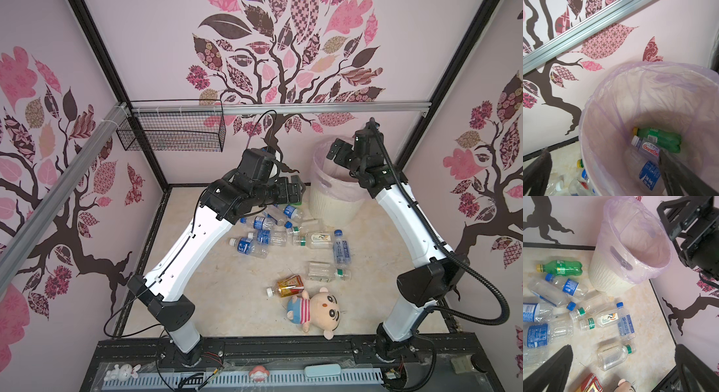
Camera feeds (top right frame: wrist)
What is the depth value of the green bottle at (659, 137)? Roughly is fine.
0.41 metres
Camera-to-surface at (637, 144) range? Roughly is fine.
0.39 metres
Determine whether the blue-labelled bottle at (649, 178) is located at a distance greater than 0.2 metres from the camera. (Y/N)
Y
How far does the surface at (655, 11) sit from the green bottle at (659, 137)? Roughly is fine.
0.36 metres
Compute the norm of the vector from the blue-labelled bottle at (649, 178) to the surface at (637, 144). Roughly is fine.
0.09 metres
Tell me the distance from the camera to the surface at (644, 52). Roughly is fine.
0.38 metres
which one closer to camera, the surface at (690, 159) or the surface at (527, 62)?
the surface at (527, 62)
